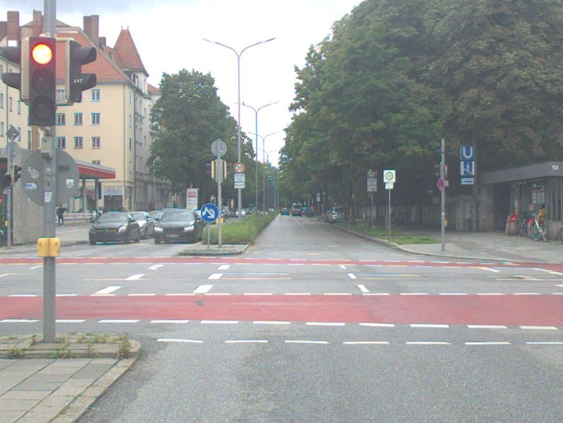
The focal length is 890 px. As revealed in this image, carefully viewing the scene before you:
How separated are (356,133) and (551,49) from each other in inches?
440

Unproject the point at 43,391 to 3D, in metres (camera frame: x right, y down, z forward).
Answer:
(-1.89, 1.37, 7.14)

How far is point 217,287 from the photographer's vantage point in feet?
55.9

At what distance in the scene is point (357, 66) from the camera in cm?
4665

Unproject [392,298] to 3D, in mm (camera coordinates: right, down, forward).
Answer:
(1859, 1384, 14778)

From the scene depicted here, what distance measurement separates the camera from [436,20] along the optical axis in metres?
52.3

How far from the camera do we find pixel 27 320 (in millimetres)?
12236

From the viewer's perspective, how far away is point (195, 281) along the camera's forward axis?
1826 cm

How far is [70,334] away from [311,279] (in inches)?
361

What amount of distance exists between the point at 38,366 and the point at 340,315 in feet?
17.4

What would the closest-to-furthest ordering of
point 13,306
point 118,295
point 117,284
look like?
1. point 13,306
2. point 118,295
3. point 117,284

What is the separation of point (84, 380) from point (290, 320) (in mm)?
4627

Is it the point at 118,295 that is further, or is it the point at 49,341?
the point at 118,295

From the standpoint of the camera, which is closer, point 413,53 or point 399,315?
point 399,315

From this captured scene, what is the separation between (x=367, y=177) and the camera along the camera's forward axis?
5397cm

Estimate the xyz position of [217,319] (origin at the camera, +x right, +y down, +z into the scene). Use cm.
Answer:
(-87, 140, 1213)

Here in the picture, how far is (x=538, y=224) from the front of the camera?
35871 mm

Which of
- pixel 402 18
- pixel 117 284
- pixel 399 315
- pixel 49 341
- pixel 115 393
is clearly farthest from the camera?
pixel 402 18

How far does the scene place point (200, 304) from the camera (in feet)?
45.9

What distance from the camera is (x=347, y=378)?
794cm

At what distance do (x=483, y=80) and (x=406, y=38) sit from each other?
20.7 ft

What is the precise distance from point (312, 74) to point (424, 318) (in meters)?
61.4

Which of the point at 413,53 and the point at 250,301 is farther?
the point at 413,53
